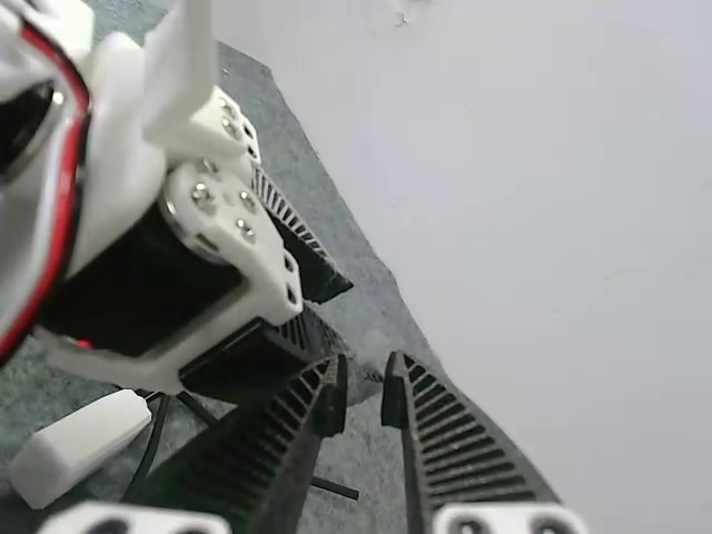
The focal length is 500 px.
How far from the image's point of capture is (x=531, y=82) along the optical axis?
0.49 metres

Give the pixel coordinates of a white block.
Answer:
(77, 447)

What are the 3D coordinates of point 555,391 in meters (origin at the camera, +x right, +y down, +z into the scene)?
(0.173, 0.113, 0.462)

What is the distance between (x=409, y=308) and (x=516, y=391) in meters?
0.14

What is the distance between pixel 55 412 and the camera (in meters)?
0.22

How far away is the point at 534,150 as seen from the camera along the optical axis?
0.49 metres

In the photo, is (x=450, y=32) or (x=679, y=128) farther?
(x=450, y=32)

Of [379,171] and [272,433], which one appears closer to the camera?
[272,433]

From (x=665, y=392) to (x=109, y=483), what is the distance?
1.332ft

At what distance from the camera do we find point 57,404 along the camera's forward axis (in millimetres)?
220

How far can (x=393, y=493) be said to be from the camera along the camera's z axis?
12.98 inches

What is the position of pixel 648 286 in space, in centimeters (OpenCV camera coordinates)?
(23.7, 1.6, 42.4)

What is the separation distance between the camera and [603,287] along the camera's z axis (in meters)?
0.44

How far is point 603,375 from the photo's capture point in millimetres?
440

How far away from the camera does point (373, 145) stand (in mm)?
597

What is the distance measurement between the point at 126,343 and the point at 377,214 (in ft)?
1.60

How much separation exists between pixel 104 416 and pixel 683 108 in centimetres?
47.0

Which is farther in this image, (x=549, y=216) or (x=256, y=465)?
(x=549, y=216)
